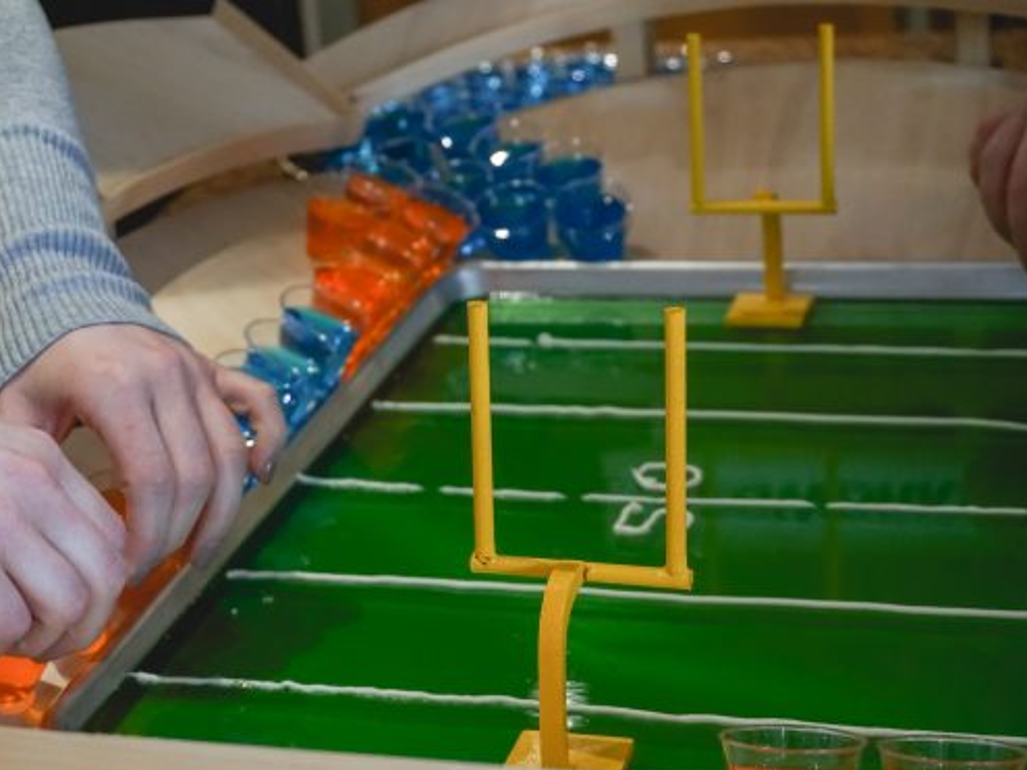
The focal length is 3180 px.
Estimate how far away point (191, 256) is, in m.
1.681
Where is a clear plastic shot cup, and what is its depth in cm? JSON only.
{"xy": [953, 766], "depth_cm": 110.0}
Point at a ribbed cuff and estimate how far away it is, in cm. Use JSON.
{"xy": [42, 248], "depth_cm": 132.8}
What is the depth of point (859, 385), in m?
1.543
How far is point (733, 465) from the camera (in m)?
1.451
